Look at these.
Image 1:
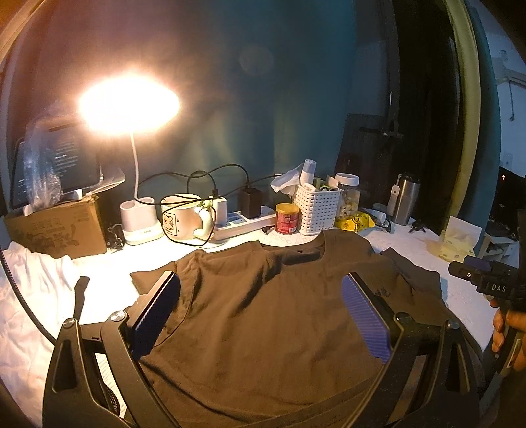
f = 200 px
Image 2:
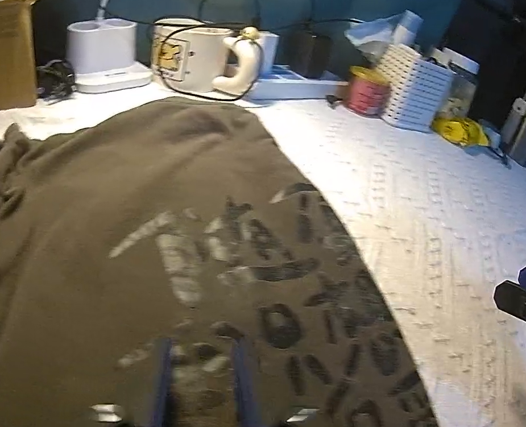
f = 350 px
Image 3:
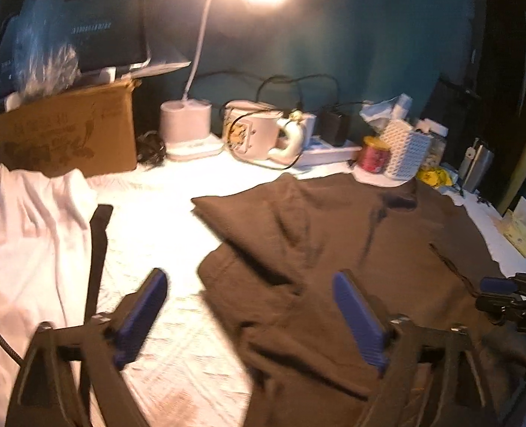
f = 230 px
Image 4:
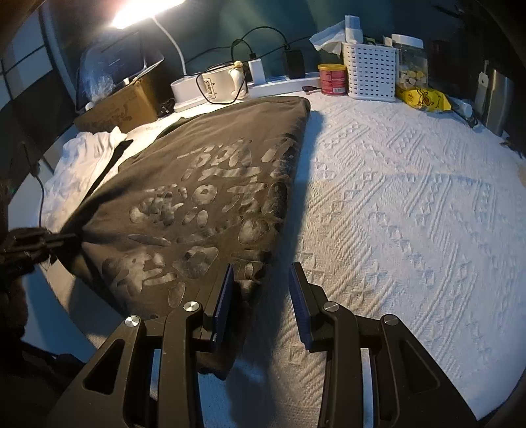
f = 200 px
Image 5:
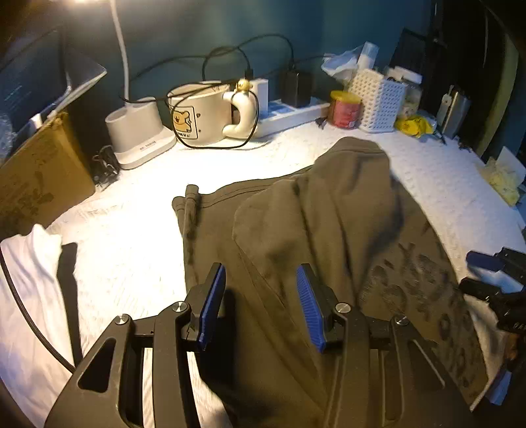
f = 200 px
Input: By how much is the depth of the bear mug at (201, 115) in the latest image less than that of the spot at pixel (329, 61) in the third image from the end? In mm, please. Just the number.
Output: 90
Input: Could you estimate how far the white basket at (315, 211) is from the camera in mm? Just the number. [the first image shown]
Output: 469
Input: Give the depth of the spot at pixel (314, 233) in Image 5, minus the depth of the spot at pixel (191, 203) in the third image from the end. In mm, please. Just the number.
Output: -98
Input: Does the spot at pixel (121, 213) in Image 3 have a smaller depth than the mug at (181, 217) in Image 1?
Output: yes
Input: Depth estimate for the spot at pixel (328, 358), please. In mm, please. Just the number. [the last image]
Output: 99
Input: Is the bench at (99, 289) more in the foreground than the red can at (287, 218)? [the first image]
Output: yes
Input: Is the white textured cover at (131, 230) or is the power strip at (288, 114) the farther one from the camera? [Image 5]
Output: power strip
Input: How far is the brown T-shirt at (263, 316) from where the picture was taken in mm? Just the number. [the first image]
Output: 268
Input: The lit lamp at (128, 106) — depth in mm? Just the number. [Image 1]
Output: 244
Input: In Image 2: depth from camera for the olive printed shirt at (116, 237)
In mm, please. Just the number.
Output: 173
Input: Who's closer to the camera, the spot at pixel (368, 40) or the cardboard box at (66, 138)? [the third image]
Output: cardboard box at (66, 138)
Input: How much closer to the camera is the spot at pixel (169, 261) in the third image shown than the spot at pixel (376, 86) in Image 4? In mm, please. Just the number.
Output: 85
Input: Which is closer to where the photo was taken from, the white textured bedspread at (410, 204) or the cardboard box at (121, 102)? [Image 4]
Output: white textured bedspread
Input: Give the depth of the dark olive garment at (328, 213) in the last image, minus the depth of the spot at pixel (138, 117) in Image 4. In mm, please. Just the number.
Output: -243
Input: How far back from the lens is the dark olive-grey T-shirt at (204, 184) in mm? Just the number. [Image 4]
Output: 196
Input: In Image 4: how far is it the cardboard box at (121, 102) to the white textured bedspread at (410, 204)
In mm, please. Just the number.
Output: 604
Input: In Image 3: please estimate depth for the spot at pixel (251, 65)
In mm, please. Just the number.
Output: 346
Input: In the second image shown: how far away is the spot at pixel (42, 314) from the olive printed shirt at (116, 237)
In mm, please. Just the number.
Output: 61
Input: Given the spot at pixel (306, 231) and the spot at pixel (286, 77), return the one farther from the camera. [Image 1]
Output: spot at pixel (306, 231)
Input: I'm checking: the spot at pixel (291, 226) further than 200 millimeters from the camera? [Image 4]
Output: no
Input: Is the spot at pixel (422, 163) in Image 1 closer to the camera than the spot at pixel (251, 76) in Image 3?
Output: no
